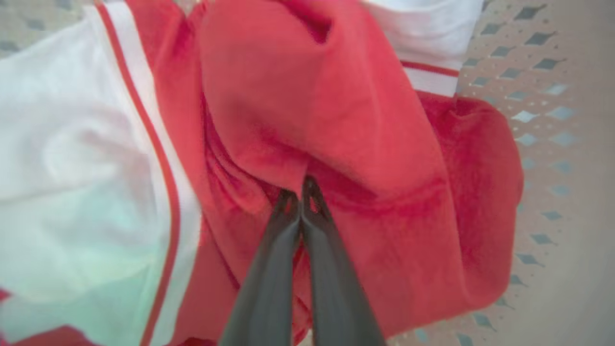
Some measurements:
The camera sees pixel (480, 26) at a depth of 11.2 centimeters.
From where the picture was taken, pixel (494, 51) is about 11.4 centimeters away.
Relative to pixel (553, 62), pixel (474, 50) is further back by 2.2 centimeters.
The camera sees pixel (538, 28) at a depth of 9.5 centimeters.
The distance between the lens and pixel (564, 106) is 10.4 centimeters.
